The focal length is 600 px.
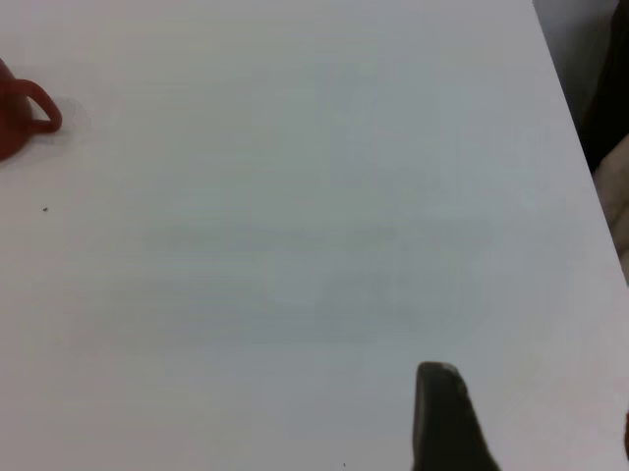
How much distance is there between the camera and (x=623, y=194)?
73.8 cm

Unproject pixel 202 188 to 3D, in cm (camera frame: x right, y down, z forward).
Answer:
(-9.4, -4.6, 52.7)

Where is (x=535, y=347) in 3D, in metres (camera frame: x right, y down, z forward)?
(0.168, 0.080, 0.447)

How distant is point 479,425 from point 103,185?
36.6 cm

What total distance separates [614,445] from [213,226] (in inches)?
13.43

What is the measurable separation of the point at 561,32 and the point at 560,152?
0.58 metres

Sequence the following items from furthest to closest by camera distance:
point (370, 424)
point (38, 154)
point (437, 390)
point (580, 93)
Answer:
point (580, 93), point (38, 154), point (370, 424), point (437, 390)

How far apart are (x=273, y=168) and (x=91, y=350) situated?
0.22 metres

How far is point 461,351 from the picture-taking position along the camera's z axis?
0.45 meters

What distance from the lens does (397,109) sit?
57.2cm

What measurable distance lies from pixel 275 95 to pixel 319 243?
173mm

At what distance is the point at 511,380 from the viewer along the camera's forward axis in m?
0.43

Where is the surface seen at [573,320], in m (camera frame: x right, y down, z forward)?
(0.201, 0.061, 0.458)

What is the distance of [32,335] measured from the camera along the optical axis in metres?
0.46

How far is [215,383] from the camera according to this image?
0.44 m

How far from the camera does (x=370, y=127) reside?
0.56 metres

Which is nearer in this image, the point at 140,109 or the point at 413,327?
the point at 413,327

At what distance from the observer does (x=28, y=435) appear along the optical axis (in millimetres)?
421

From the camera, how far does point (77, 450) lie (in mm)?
415

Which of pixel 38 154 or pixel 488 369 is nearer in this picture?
pixel 488 369

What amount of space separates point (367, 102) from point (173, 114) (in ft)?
0.61

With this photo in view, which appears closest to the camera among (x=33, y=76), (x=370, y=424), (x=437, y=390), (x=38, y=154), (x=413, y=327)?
(x=437, y=390)

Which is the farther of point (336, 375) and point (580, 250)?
point (580, 250)
